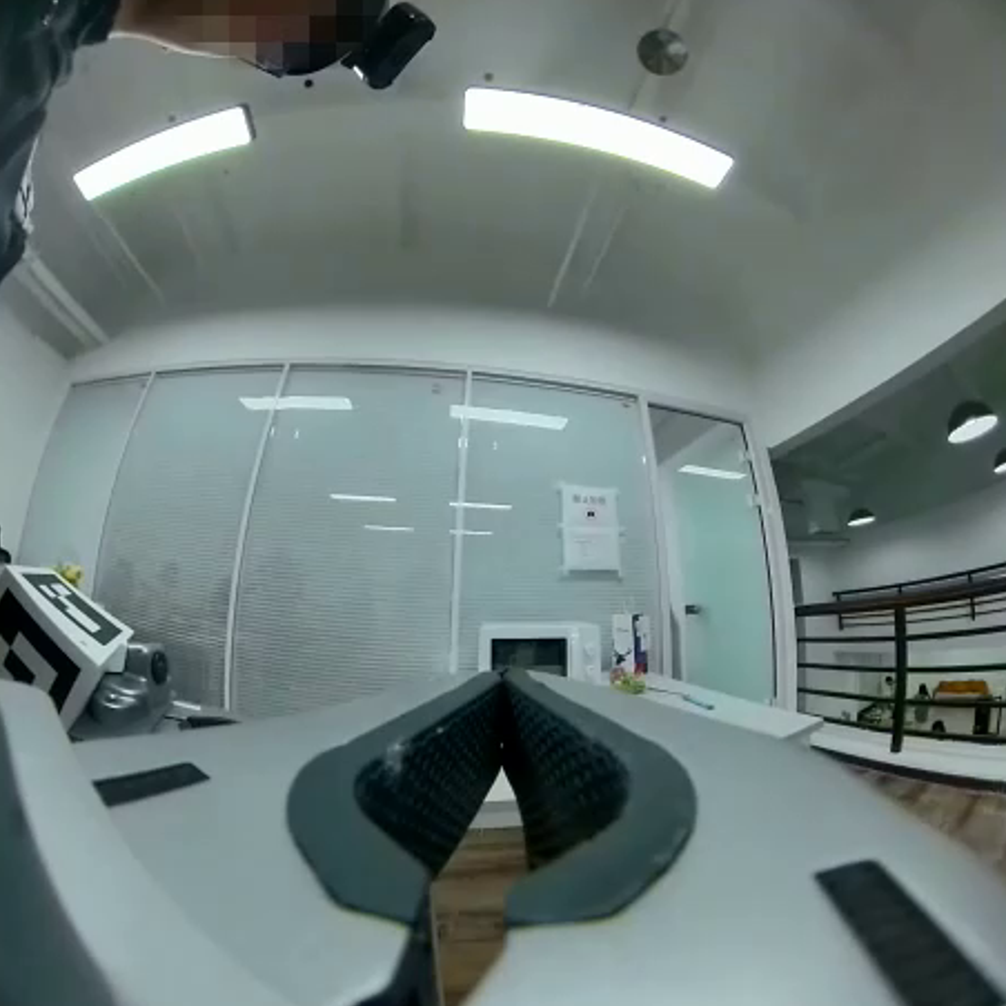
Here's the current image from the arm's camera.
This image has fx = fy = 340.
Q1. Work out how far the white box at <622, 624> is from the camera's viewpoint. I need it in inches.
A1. I'd say 55.9 in.

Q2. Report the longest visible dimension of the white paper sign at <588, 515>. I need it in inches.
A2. Around 17.1 in long.

